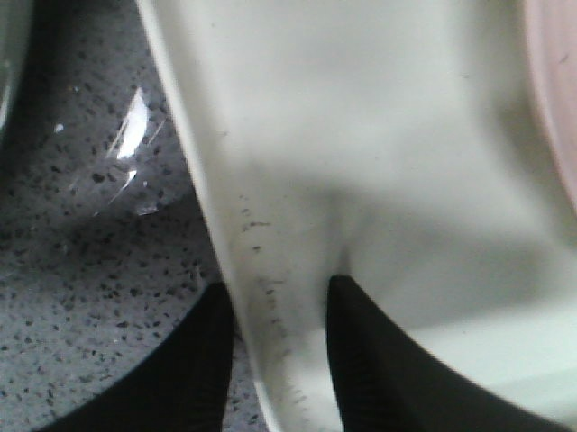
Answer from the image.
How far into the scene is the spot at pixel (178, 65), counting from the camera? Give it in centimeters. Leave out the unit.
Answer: 10.4
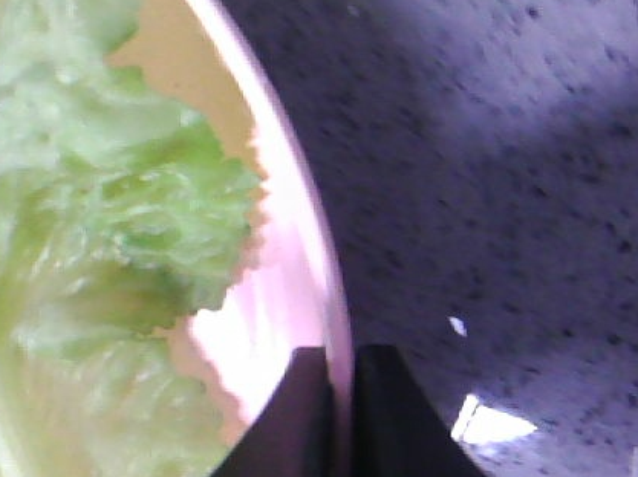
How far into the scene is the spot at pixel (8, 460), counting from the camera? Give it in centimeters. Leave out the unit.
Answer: 14.5
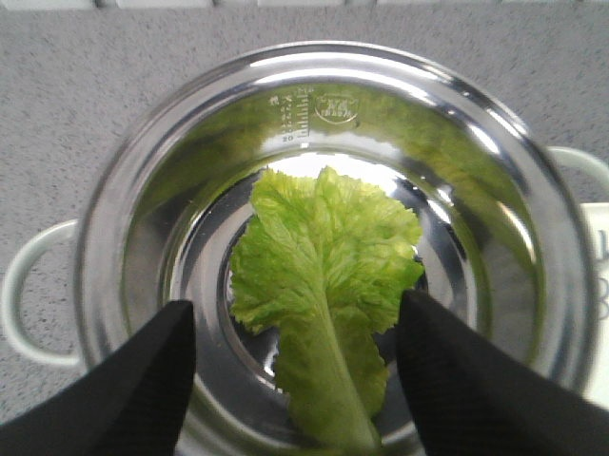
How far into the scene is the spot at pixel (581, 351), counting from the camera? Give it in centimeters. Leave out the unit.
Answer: 19.6
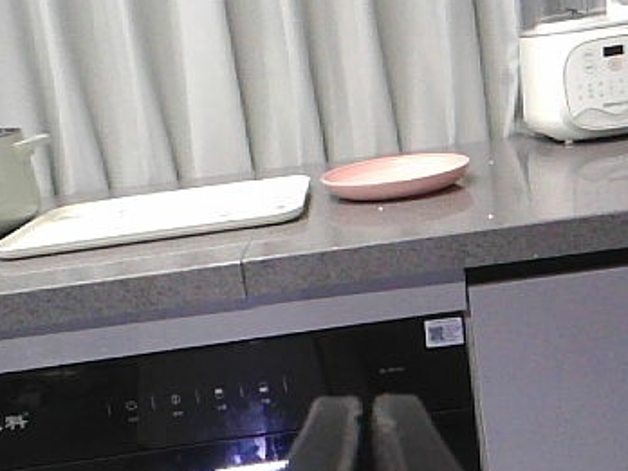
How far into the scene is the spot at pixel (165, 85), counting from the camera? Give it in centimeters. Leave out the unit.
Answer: 154.9
